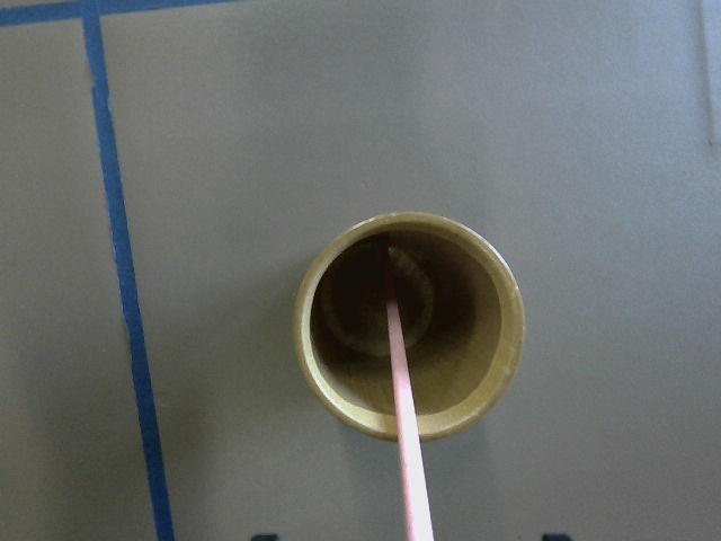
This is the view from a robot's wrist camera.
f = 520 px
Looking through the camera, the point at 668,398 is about 32.9 cm away.
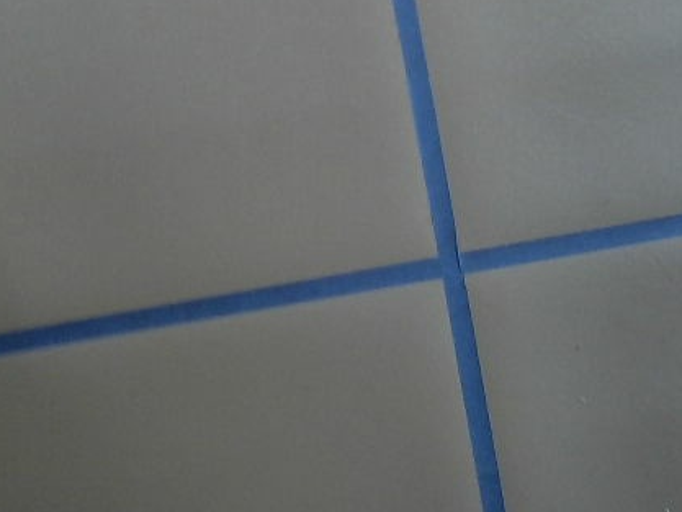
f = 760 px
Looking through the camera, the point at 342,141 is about 34.0 cm away.
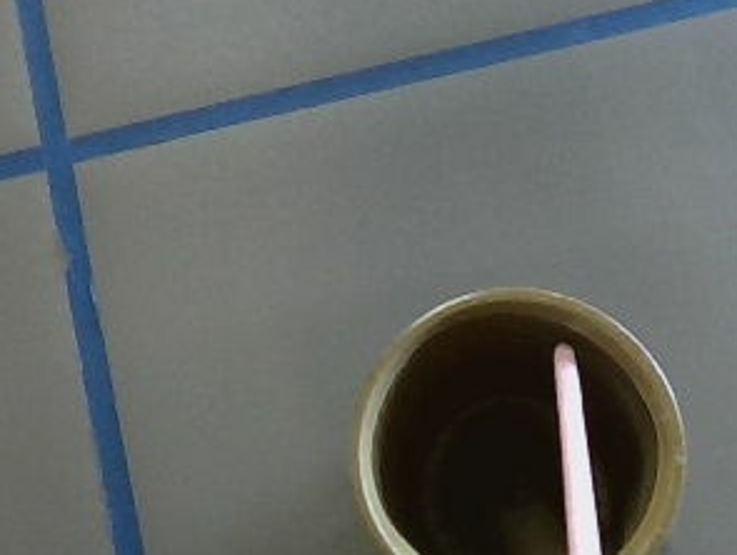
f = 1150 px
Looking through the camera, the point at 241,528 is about 40.8 cm away.
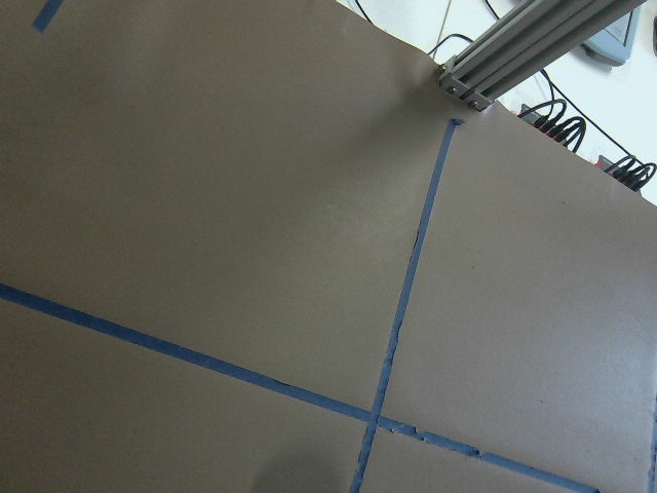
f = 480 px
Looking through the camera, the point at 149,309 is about 38.7 cm away.
